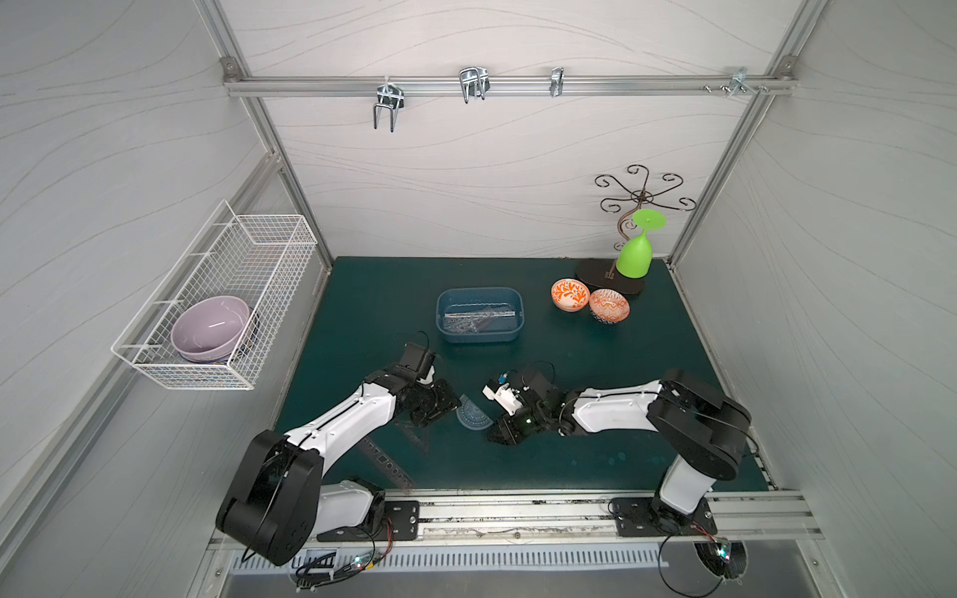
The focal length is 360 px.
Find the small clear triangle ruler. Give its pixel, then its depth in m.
(421, 435), 0.868 m
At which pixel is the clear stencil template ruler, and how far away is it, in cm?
(471, 322), 106.4 cm
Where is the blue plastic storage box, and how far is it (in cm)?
(464, 314), 107.8 cm
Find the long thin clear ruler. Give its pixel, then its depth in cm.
(474, 314), 107.6 cm
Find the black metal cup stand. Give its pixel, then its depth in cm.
(602, 275), 117.3 cm
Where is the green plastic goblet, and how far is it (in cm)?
(635, 257), 92.8 cm
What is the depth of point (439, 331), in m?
0.98
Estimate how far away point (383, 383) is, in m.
0.64
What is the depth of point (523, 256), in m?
1.28
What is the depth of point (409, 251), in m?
1.25
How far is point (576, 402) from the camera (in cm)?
66.5
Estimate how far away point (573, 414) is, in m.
0.65
